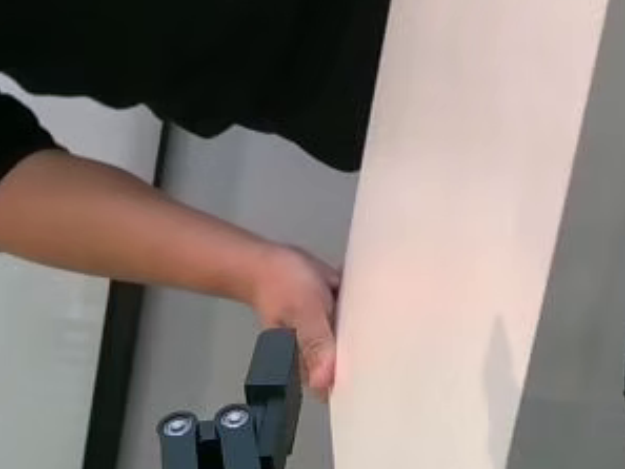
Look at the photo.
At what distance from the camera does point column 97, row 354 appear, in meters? 1.420
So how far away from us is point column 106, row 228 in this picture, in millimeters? 584
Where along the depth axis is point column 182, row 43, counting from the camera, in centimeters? 62.4
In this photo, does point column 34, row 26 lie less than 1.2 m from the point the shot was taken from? Yes
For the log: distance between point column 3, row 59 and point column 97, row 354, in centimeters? 84.7
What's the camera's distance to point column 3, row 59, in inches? 25.4
